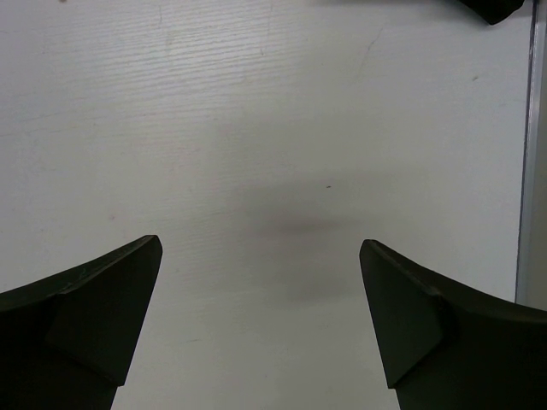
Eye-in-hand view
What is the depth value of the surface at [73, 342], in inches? approximately 3.4 inches
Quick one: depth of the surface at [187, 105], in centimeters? approximately 28.9 centimeters
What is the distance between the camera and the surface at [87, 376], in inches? approximately 3.6 inches
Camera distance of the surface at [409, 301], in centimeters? approximately 9.6 centimeters
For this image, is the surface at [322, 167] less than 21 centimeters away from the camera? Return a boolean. false
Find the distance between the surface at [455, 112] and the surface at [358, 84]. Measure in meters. approximately 0.096 meters
